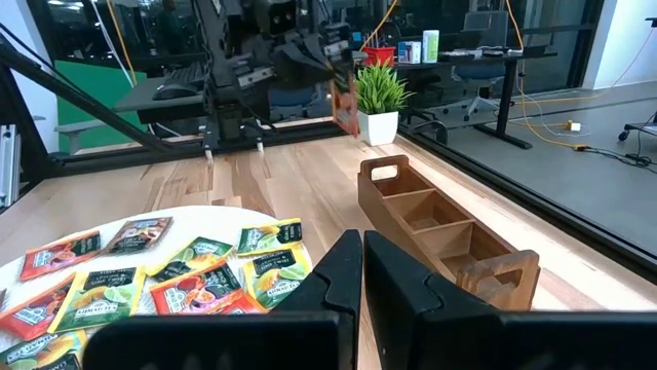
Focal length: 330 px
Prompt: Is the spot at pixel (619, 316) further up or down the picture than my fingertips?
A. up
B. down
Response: B.

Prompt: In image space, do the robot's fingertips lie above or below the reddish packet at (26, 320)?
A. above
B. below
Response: A.

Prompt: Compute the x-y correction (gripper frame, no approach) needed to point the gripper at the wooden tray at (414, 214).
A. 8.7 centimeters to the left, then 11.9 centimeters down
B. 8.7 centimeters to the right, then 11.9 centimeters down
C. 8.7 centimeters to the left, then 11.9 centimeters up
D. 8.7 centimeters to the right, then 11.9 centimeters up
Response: B.

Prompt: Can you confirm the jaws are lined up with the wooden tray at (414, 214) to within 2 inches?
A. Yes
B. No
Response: B.

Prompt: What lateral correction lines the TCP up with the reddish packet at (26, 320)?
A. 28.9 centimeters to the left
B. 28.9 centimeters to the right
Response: A.

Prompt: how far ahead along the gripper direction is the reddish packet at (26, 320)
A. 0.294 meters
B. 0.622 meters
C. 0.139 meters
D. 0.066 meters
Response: C.

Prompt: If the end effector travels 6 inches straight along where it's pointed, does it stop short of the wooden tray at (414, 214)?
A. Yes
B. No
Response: A.

